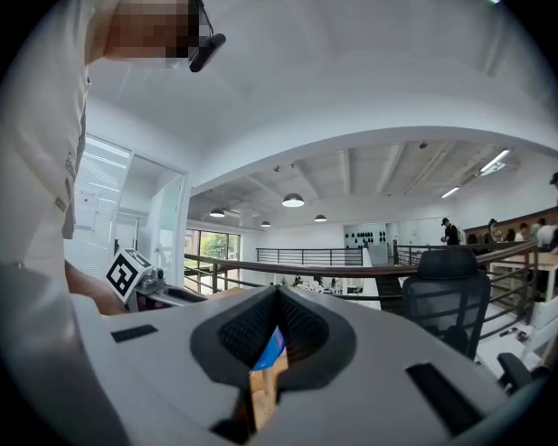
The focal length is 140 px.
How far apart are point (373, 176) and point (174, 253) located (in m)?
6.443

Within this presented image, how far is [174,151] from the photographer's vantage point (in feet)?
6.134

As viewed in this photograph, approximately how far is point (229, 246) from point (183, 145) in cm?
650.1

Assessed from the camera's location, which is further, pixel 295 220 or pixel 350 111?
pixel 295 220

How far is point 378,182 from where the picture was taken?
489.5cm

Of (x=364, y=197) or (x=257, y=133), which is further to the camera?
(x=364, y=197)

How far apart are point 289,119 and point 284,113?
190mm

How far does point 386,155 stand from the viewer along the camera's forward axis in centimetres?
325.7

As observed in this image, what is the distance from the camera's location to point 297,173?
15.366ft

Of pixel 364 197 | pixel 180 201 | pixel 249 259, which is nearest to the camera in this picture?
pixel 180 201

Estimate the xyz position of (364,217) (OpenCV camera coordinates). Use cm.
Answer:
(426.6, -28.5, 618.4)

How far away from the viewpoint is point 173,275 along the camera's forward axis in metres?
1.763

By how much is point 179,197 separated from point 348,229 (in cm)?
787.6

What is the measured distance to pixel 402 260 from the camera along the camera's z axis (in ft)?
14.942

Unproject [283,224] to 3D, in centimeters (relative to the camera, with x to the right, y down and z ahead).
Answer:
(26.2, 7.8, 788.6)

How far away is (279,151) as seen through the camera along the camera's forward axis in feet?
4.671

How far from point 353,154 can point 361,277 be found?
400.3cm

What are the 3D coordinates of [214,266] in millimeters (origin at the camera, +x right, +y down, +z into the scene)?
(-884, 607, 1737)

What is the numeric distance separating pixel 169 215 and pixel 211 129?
1973 mm

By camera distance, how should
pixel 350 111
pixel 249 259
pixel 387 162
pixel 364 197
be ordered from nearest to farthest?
pixel 350 111 → pixel 387 162 → pixel 364 197 → pixel 249 259

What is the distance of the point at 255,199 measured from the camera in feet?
22.383

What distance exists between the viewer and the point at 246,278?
7617 mm
